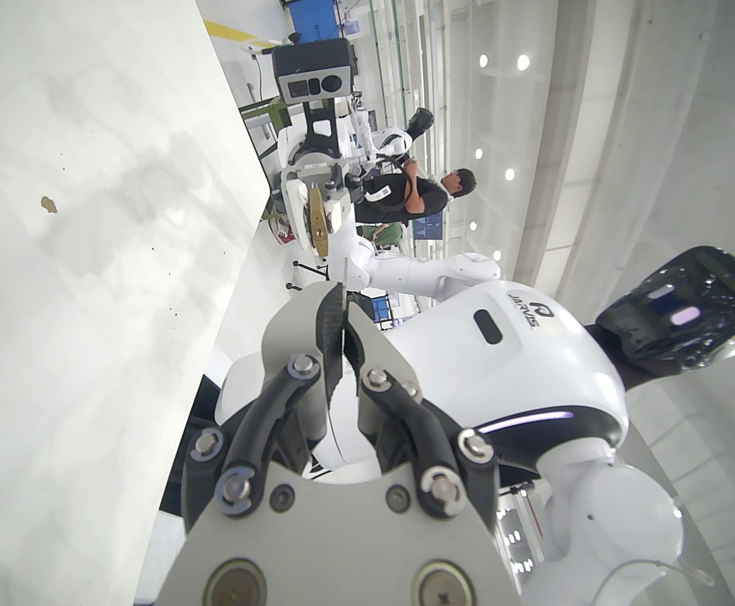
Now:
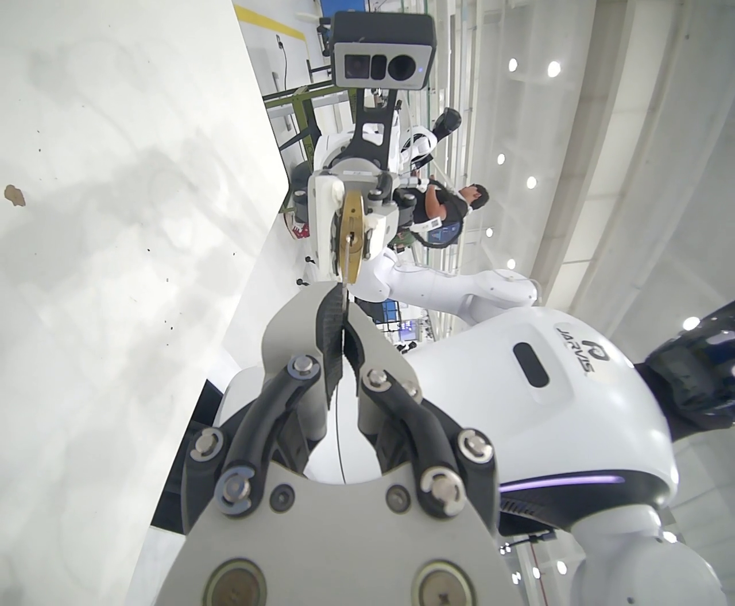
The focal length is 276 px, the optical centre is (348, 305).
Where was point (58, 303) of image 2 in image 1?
[87, 287]
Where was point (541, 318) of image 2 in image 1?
[497, 288]
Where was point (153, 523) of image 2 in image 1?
[161, 507]
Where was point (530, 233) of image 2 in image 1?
[513, 223]
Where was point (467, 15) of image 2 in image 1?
[434, 15]
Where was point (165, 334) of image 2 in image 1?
[170, 318]
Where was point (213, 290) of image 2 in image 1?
[209, 283]
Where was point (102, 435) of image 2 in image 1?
[126, 396]
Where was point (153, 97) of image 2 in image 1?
[146, 119]
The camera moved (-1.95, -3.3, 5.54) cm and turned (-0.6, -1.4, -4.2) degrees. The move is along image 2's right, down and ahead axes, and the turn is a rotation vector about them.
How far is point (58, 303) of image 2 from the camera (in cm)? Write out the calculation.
Match in image 1: (87, 287)
Lens distortion: too large to triangulate
Depth by eye ≈ 18.0 cm
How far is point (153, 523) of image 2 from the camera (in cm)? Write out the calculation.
Match in image 1: (161, 507)
Lens distortion: too large to triangulate
Depth by eye ≈ 47.7 cm
